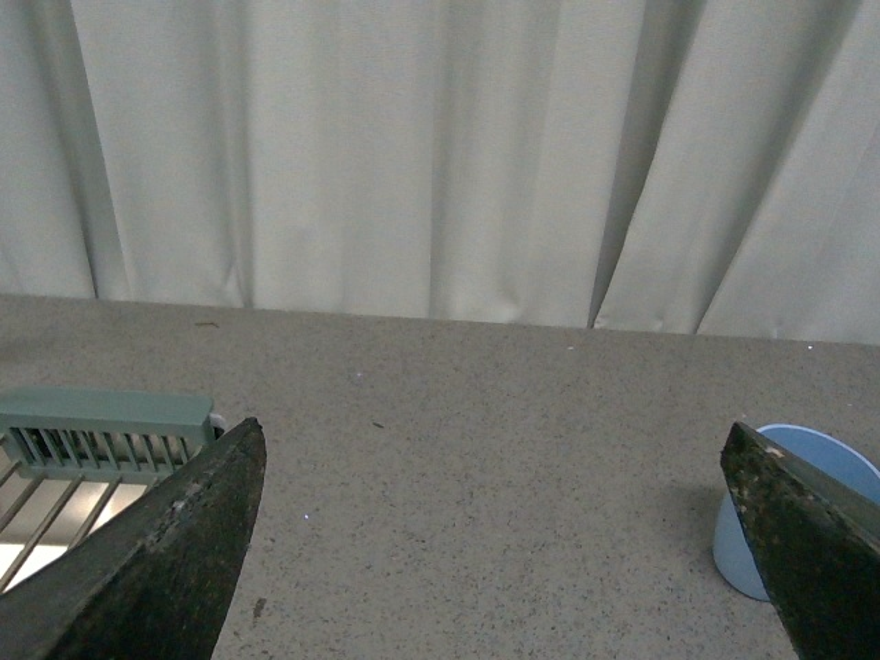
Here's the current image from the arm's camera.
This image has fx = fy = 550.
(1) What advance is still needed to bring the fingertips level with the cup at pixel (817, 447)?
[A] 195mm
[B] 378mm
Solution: [A] 195mm
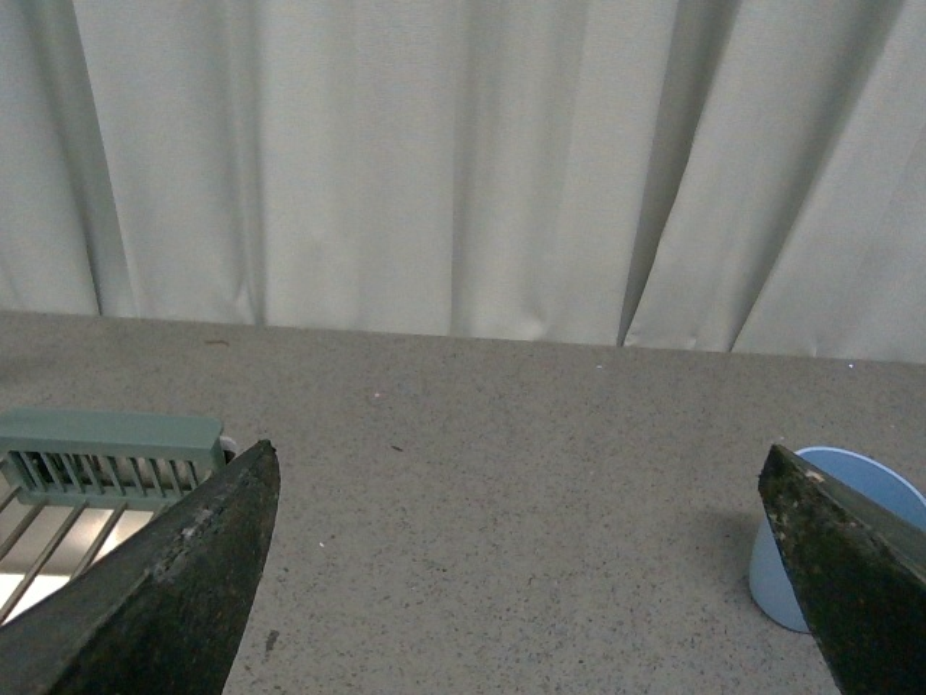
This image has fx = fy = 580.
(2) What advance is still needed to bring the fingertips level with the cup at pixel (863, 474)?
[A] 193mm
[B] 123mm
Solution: [A] 193mm
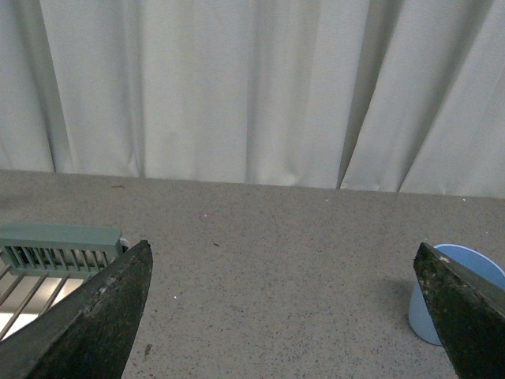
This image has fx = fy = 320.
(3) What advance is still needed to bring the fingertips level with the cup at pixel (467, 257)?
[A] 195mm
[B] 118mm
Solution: [A] 195mm
